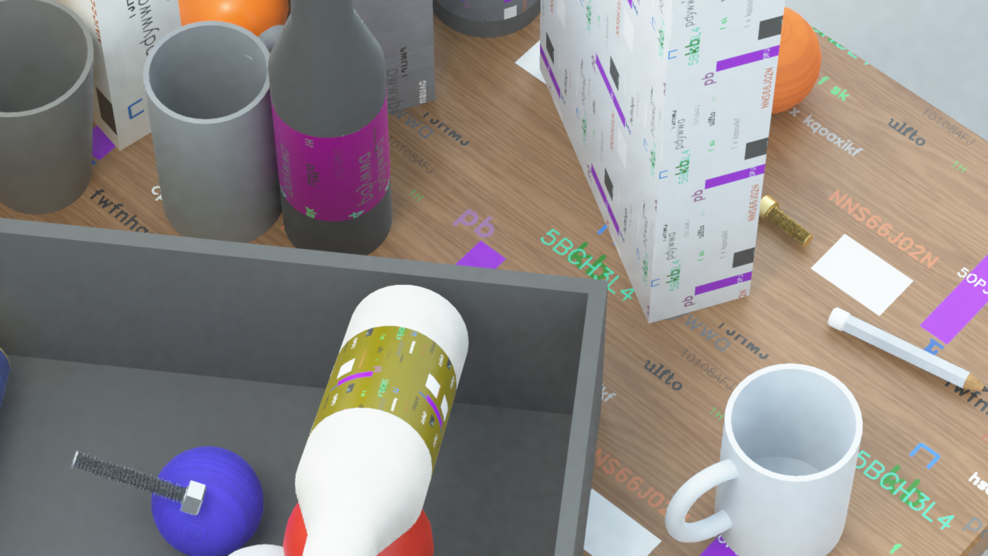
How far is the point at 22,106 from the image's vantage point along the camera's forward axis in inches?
67.73

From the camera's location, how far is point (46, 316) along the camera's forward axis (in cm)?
161.9

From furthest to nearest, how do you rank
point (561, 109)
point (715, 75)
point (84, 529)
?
point (561, 109) > point (84, 529) > point (715, 75)

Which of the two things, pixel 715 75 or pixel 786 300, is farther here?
pixel 786 300

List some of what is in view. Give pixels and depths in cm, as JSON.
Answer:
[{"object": "mug", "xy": [221, 154], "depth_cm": 162.7}, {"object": "pencil", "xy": [904, 350], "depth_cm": 164.9}]

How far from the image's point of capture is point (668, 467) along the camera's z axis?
1.62m

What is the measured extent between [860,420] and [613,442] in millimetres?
154

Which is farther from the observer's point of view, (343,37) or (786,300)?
(786,300)

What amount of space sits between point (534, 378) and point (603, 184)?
133 millimetres

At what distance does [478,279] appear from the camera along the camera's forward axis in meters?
1.54

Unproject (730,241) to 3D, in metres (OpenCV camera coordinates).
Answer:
(0.124, -0.019, 1.628)

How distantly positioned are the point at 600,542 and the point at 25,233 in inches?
13.08

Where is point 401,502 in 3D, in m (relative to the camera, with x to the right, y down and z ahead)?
(-0.042, 0.101, 1.401)

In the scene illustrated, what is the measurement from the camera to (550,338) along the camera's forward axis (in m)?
1.58

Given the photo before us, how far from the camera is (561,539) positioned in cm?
146.0

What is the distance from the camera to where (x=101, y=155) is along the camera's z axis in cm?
173.3

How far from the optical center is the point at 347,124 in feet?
5.22

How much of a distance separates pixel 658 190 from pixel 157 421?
0.29 meters
